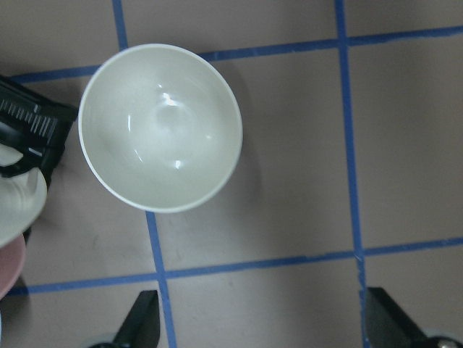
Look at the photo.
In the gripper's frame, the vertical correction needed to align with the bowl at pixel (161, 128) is 0.08 m up.
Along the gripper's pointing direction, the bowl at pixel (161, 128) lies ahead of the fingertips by 0.23 m.
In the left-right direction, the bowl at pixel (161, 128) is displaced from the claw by 0.10 m left.
